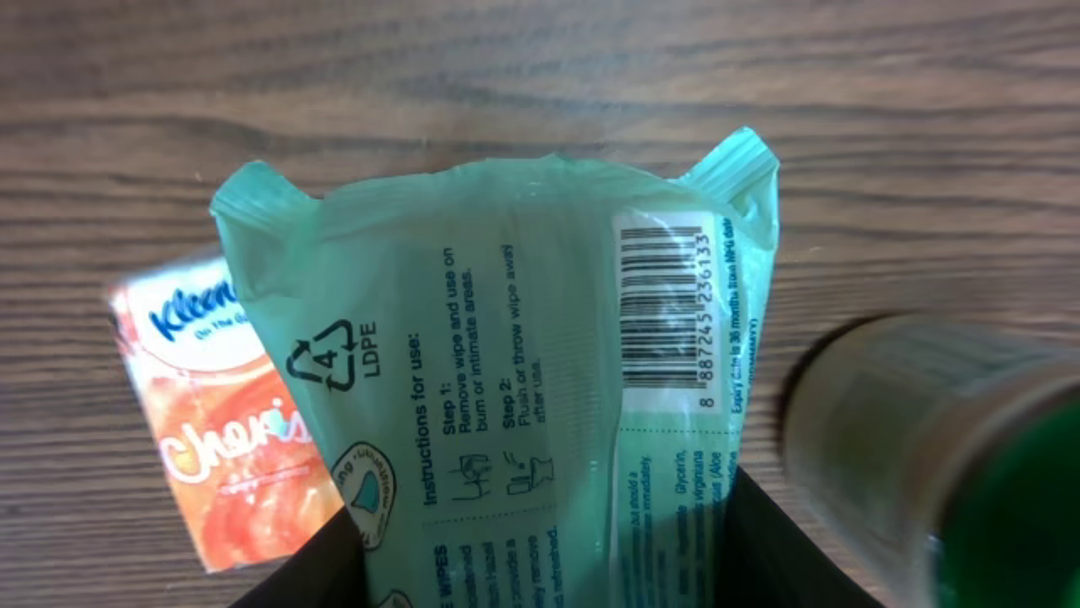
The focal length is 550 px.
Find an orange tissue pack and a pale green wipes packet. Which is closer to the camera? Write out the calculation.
Orange tissue pack: at (213, 421), depth ~ 12.1 cm
Pale green wipes packet: at (505, 338), depth ~ 7.4 cm
Comparison: 7.4 < 12.1
Closer to the camera: pale green wipes packet
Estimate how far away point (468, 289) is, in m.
0.073
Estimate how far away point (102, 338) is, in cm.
14.5
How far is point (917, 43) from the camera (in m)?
0.140
